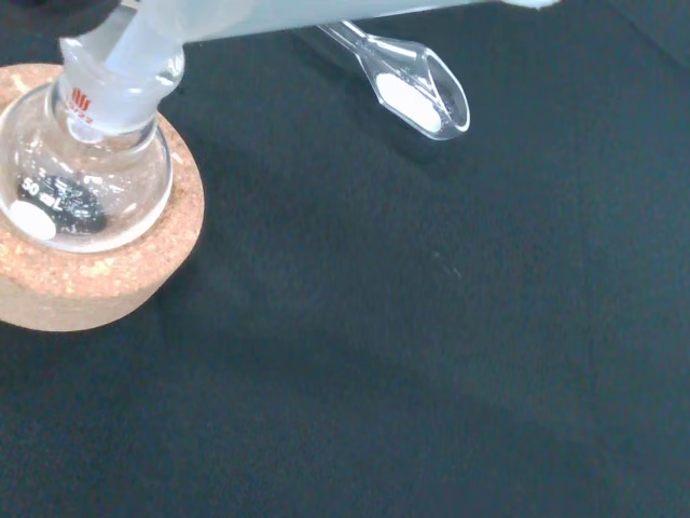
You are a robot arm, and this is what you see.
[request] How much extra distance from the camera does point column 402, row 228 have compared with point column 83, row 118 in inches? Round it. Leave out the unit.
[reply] 6
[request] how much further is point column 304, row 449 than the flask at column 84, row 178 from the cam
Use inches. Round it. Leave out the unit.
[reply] 2
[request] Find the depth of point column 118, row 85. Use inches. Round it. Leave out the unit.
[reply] 6
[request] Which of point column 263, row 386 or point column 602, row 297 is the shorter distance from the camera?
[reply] point column 263, row 386
